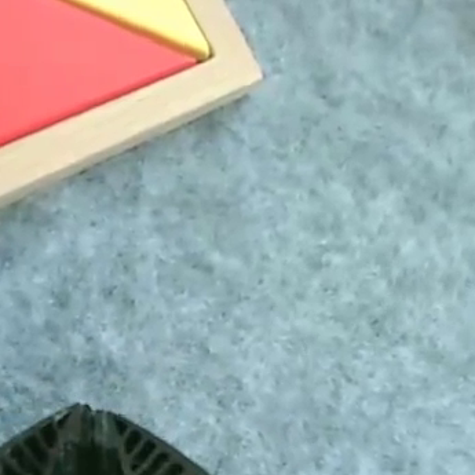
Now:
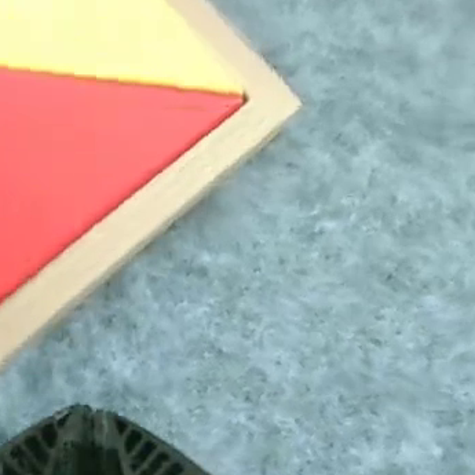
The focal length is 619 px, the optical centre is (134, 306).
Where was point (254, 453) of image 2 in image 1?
[211, 454]
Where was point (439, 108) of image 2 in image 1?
[456, 176]
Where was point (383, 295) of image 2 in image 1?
[365, 336]
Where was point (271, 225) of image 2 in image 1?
[283, 242]
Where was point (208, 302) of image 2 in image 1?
[206, 299]
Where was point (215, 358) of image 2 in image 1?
[199, 355]
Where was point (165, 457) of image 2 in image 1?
on the gripper
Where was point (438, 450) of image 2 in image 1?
out of view
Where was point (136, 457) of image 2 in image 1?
on the gripper
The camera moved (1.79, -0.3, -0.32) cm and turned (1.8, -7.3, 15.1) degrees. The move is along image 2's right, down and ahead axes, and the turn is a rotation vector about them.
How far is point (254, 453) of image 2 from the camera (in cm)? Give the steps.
In image 1: (211, 454)
Lens distortion: small
With the camera's turn undone = (211, 454) rotated by (-1.8, 7.3, -15.1) degrees = (333, 442)
Disparity in x = 333 - 254 = 79 px
Pixels from centre = 333 - 134 = 199 px
Depth = (focal length * move right - pixels from centre * move ahead) / disparity = (619 * 1.79 - 199 * (-0.32)) / 79 = (1108.01 - (-63.68)) / 79 = 1171.69 / 79 = 14.8 cm
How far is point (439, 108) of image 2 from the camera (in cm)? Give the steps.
In image 1: (456, 176)
Lens distortion: small
With the camera's turn undone = (456, 176) rotated by (-1.8, 7.3, -15.1) degrees = (512, 92)
Disparity in x = 512 - 439 = 73 px
Pixels from centre = 512 - 134 = 378 px
Depth = (focal length * move right - pixels from centre * move ahead) / disparity = (619 * 1.79 - 378 * (-0.32)) / 73 = (1108.01 - (-120.96)) / 73 = 1228.97 / 73 = 16.8 cm
